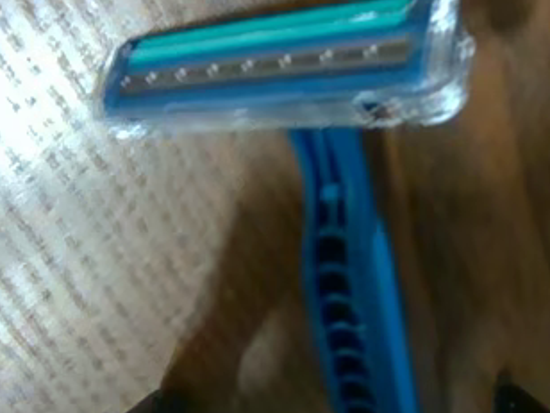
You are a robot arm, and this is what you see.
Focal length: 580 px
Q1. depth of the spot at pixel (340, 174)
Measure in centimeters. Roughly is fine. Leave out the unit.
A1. 8

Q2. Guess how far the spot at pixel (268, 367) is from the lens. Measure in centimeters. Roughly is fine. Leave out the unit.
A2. 9

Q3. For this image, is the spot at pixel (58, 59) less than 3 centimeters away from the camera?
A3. no

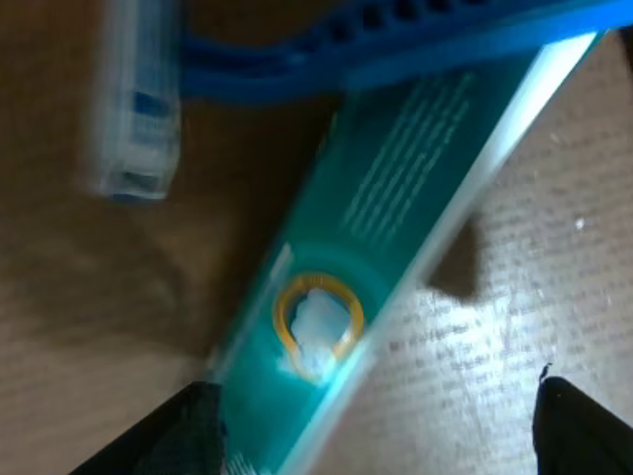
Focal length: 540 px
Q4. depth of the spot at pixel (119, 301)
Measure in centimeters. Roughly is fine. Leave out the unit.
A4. 11

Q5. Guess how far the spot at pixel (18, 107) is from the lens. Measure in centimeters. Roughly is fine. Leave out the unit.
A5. 10

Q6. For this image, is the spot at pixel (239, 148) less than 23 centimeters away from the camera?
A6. yes

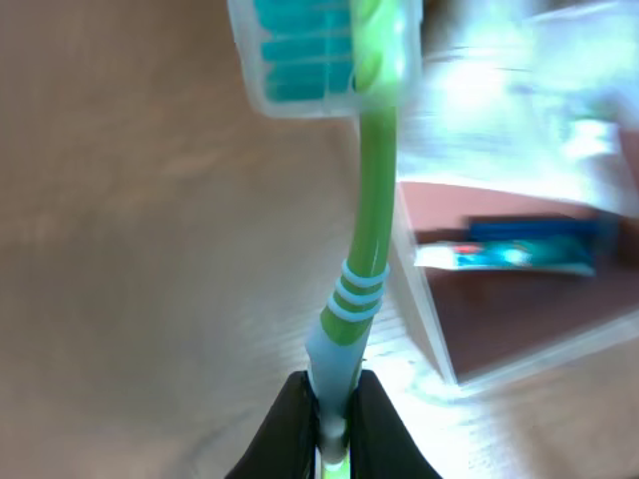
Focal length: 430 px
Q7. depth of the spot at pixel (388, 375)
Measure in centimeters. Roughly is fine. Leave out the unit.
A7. 35

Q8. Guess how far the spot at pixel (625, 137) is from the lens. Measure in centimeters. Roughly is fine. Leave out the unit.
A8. 31

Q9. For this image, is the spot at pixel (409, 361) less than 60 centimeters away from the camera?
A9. yes

